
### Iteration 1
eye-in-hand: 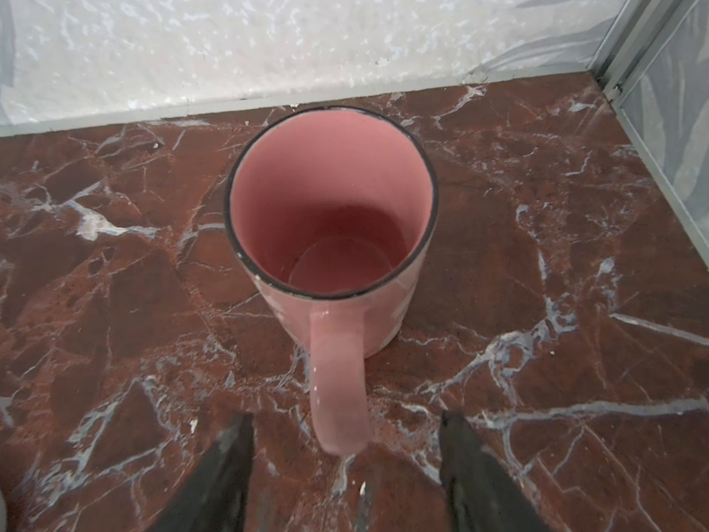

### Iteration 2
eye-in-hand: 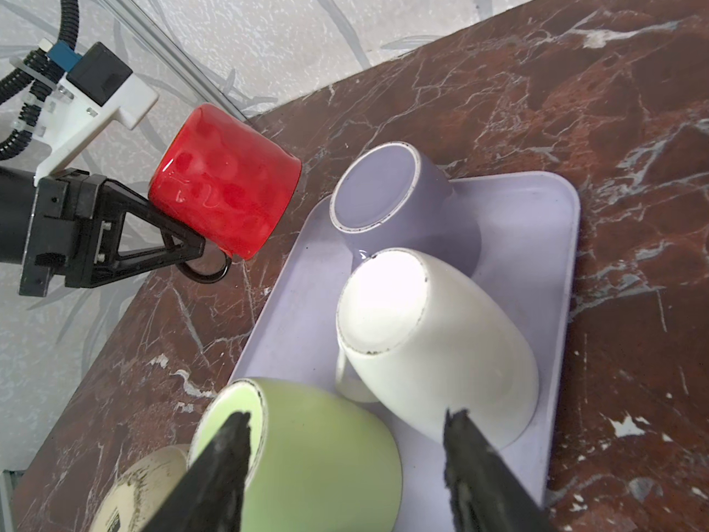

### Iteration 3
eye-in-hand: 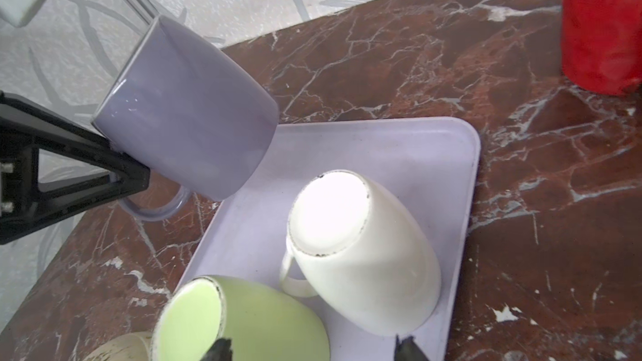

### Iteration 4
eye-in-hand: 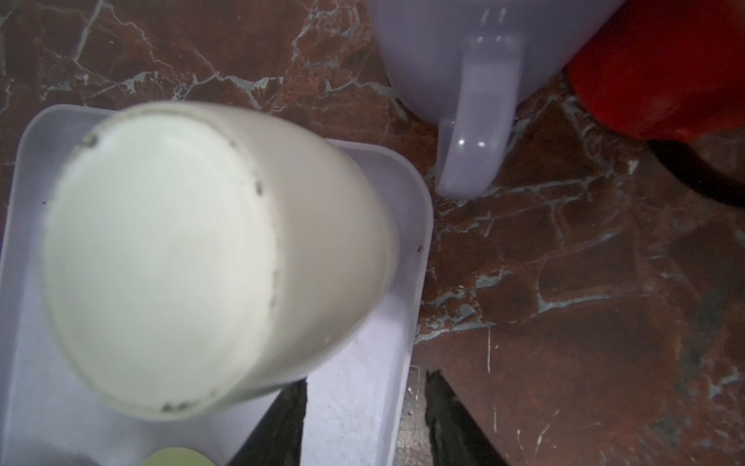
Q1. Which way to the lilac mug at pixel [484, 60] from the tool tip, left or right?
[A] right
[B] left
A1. [A]

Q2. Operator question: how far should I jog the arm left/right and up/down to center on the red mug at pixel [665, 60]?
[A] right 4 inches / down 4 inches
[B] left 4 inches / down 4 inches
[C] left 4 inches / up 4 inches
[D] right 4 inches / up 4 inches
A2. [D]

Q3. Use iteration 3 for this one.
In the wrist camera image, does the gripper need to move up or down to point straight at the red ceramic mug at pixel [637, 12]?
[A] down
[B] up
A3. [B]

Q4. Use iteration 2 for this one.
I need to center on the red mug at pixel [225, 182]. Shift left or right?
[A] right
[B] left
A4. [B]

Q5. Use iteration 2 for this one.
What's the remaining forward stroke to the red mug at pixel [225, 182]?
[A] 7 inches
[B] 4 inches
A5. [A]

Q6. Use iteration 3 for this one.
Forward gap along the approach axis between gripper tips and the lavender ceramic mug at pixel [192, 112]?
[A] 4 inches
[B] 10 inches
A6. [A]

